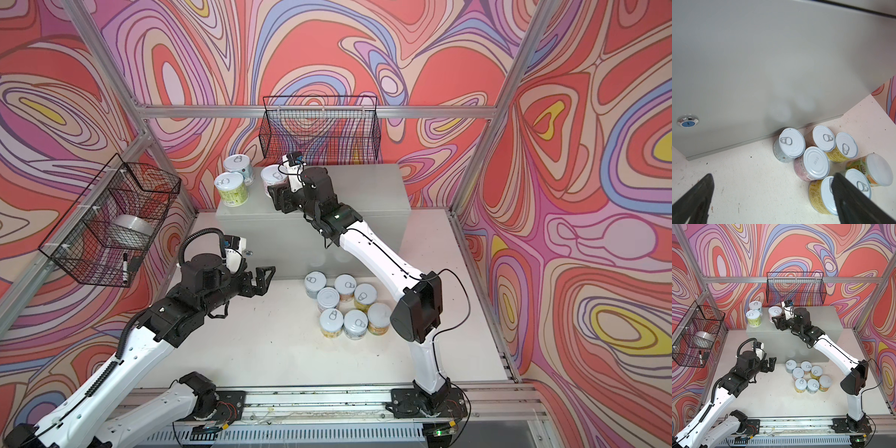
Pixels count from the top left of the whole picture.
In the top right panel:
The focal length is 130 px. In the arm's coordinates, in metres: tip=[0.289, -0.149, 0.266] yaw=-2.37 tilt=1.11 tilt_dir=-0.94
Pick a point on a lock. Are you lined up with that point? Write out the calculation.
Lock: pixel (687, 121)
Spot straight below the gripper: (742, 199)
Error right in the picture ≈ -0.103 m
Error up in the picture ≈ 0.079 m
Picture right, in the arm's axes = (cos(yaw), sin(yaw)) = (cos(-2.37), sin(-2.37)) = (-0.717, -0.697)
Picture up, in the arm's axes = (-sin(yaw), cos(yaw)) = (0.697, -0.717)
Move = error right × picture right + error up × picture up = -0.103 × (-0.717, -0.697) + 0.079 × (0.697, -0.717) = (0.129, 0.015) m
Goal = tip + move = (0.289, -0.149) + (0.129, 0.015) = (0.418, -0.134) m
Length of the move = √(0.129² + 0.015²) = 0.130 m
Lined up (within 0.02 m)? 0.130 ≥ 0.02, so no
